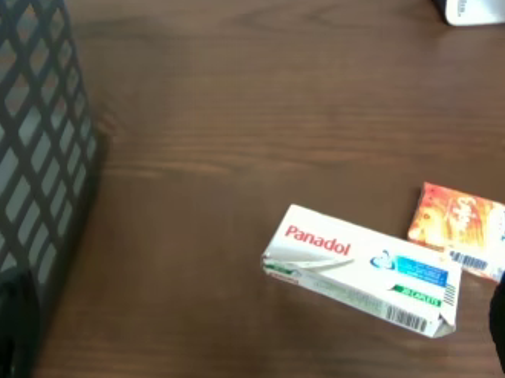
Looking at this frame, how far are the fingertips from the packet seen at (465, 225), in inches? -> 12 inches
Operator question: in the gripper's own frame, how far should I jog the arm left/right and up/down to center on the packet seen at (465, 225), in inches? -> Right: 6 inches / down: 6 inches
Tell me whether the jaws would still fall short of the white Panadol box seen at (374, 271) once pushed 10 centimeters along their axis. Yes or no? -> Yes
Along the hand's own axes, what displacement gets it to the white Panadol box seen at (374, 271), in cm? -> Right: 7 centimeters / down: 17 centimeters / forward: 18 centimeters
